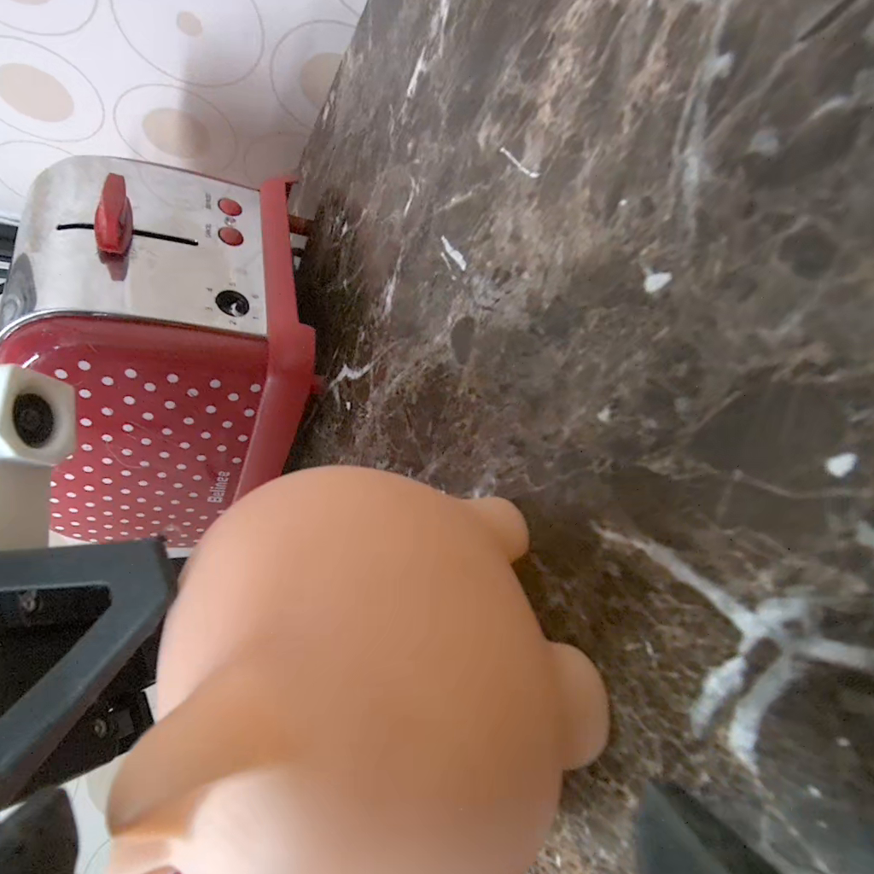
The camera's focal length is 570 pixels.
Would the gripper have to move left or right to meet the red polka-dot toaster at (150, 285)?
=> Left
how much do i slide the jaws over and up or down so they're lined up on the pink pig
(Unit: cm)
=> Right 0.4cm and down 1.9cm
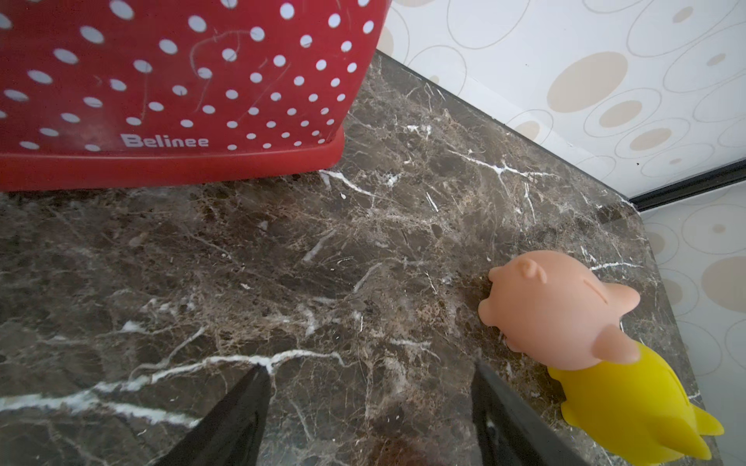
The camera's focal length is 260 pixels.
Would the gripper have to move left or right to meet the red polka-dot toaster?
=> Left
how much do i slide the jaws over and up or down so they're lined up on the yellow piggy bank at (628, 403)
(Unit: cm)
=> Right 25.5cm and down 16.7cm
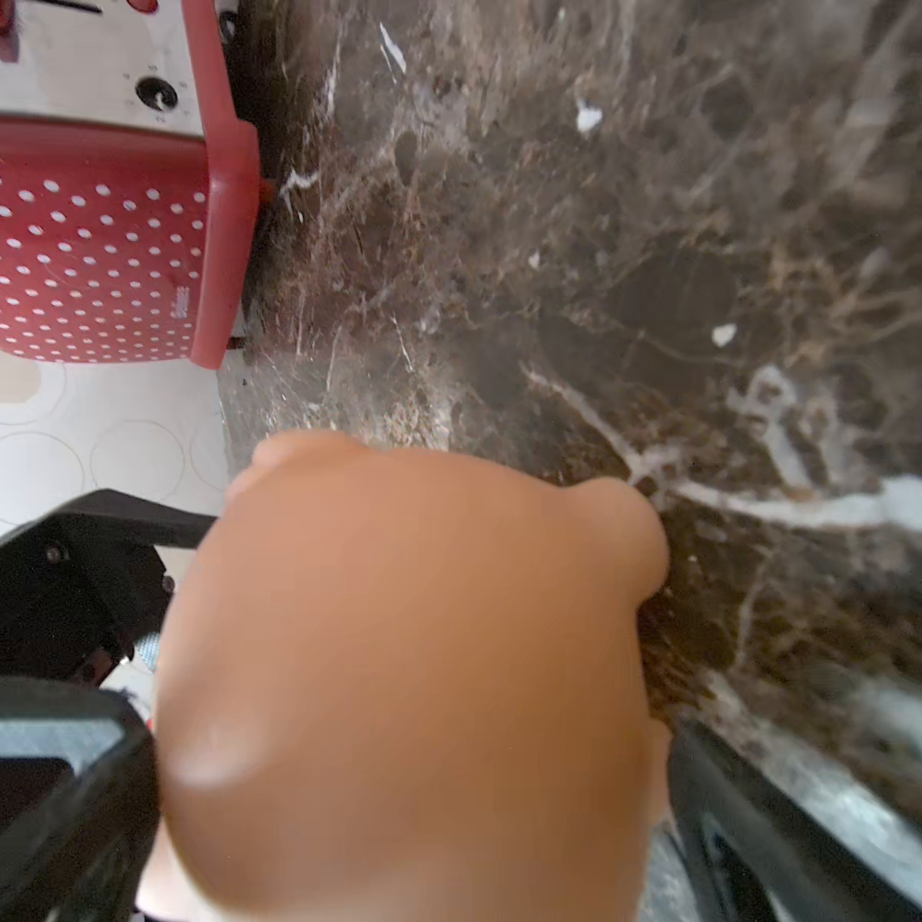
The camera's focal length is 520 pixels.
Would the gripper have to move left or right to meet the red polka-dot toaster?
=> Left
